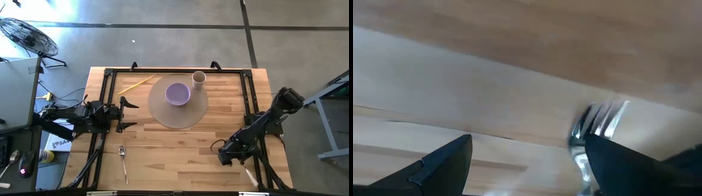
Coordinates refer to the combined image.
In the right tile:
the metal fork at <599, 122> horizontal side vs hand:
Right.
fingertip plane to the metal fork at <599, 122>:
1.1 cm.
